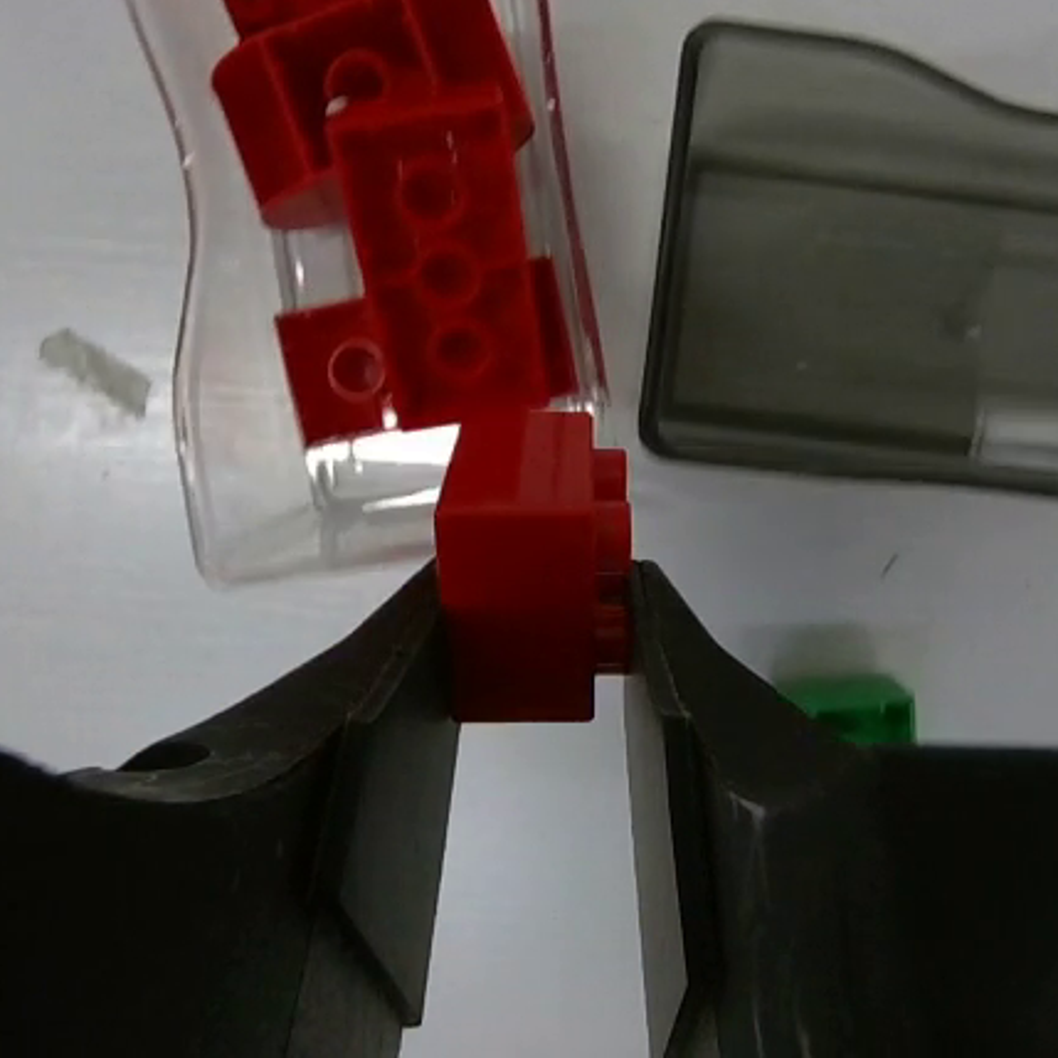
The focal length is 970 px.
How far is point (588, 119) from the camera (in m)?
0.236
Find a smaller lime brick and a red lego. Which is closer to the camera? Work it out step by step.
Smaller lime brick: pixel (869, 711), depth ~ 23.0 cm
Red lego: pixel (536, 514), depth ~ 12.7 cm
Depths: 12.7 < 23.0
Closer: red lego
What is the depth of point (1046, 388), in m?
0.240
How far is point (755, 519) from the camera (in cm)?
24.2
